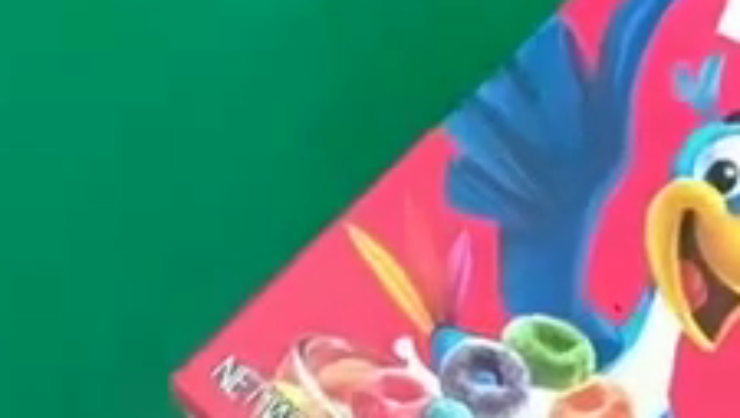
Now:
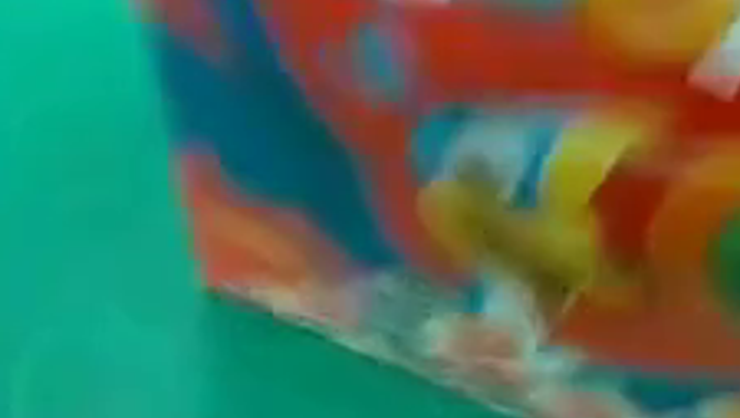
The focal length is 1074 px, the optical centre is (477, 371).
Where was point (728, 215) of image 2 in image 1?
moved
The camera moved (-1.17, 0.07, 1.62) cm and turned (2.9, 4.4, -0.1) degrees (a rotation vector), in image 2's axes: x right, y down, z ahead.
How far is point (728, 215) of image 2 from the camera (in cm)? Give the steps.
Match in image 1: it moved, so can't triangulate
Depth ~ 8.4 cm
